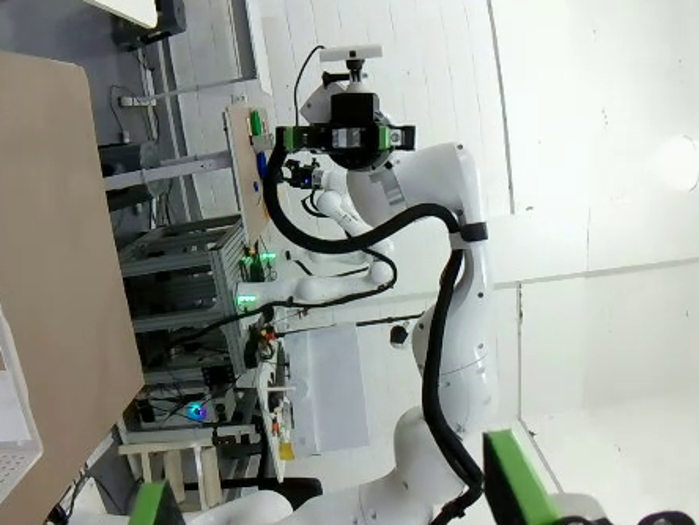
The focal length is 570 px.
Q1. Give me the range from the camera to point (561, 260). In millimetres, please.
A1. 4471 millimetres from the camera.

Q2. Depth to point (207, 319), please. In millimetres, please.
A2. Maybe 2652 millimetres.

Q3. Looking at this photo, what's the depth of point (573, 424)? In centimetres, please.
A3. I'd say 456.6 centimetres.

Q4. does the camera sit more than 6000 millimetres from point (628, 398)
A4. nope

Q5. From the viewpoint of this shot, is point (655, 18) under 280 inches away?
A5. yep

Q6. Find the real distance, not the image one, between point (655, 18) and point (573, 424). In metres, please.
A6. Roughly 3.458 metres in a straight line.

